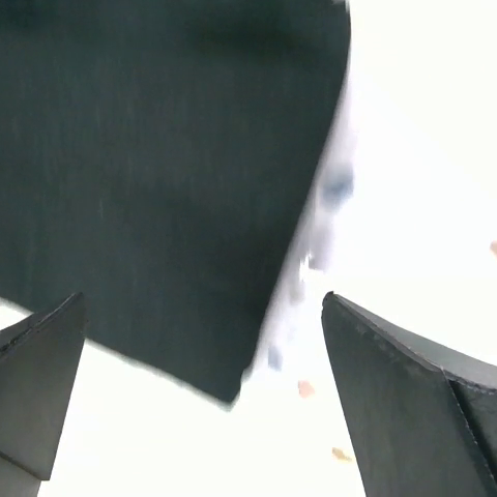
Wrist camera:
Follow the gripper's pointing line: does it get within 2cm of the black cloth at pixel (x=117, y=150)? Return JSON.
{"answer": false}
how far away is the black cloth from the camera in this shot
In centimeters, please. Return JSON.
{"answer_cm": 20.7}
